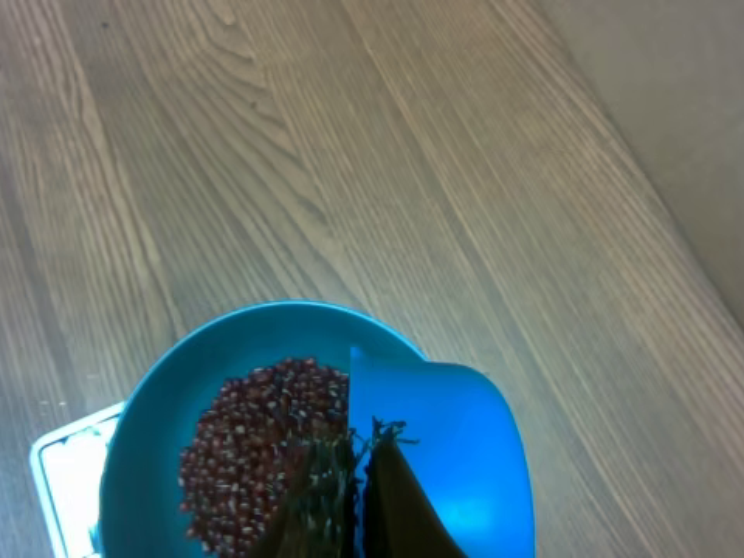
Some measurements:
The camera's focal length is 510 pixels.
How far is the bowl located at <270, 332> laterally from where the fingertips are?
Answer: Best guess: 0.052 meters left.
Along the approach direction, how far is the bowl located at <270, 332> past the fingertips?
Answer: Roughly 0.155 meters ahead of the tips.
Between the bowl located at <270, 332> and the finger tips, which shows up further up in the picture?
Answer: In the picture, the bowl located at <270, 332> appears further up.
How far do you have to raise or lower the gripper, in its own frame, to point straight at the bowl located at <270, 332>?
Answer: You'd move 0.064 meters down.
